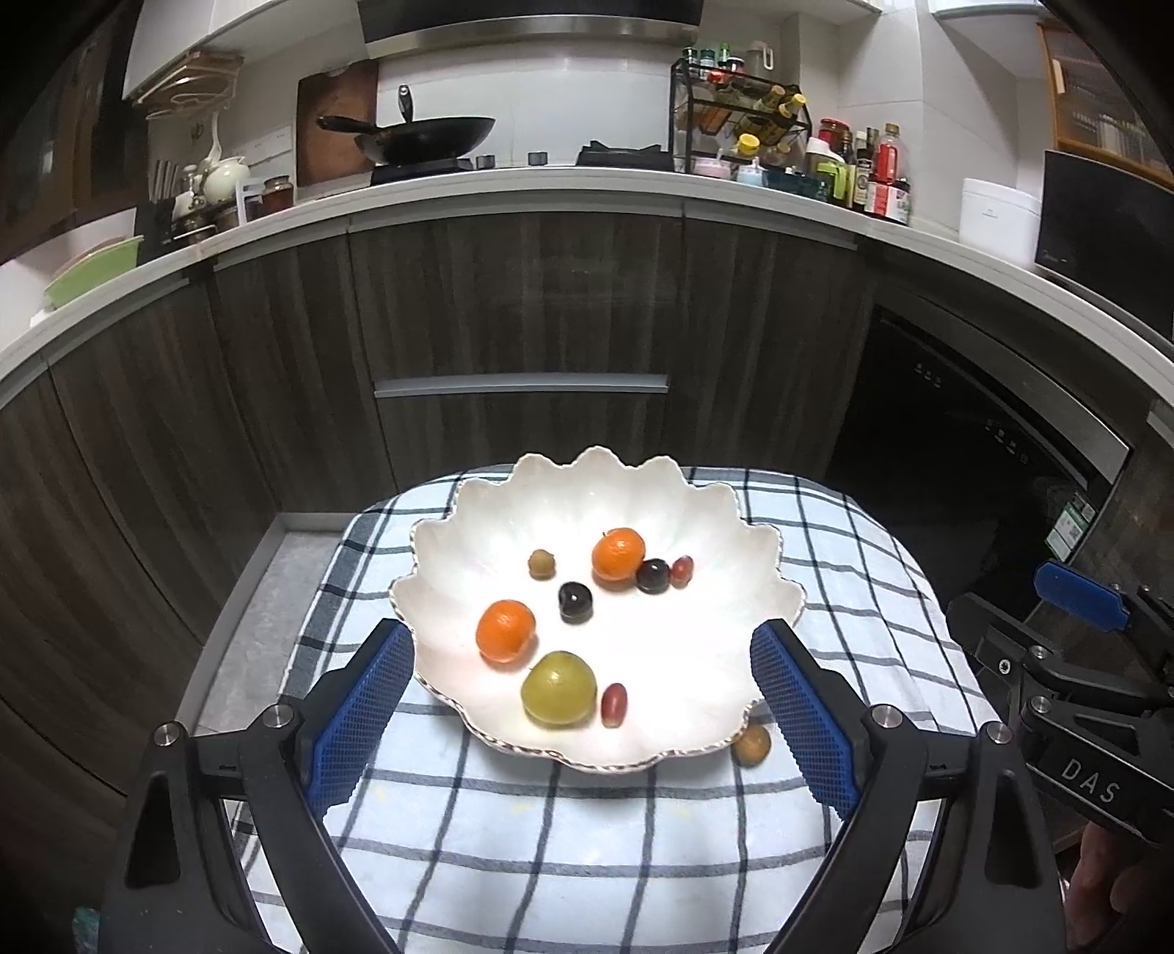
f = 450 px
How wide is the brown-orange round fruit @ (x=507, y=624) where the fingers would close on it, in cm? Approximately 3.5cm
